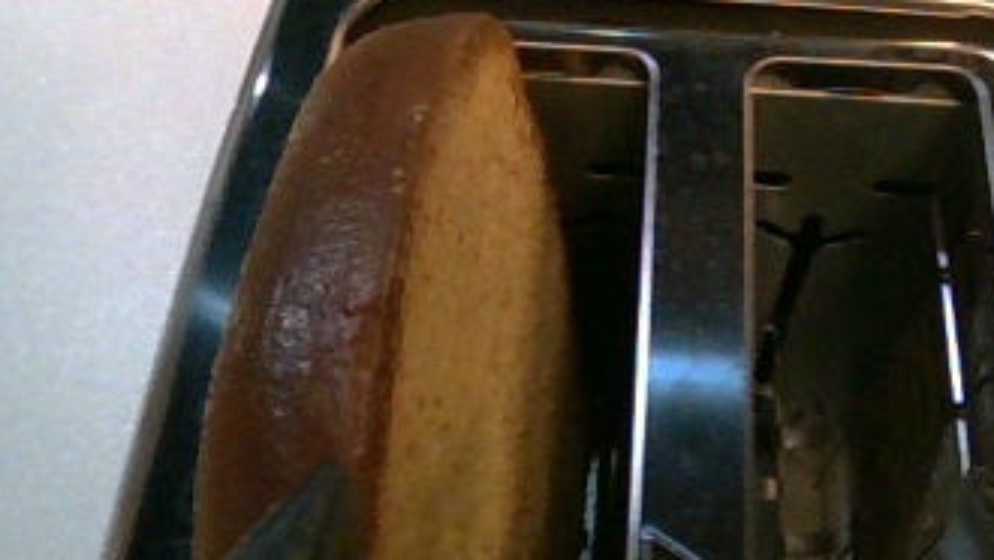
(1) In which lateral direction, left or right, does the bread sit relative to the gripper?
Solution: left
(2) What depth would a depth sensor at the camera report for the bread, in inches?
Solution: 5.0
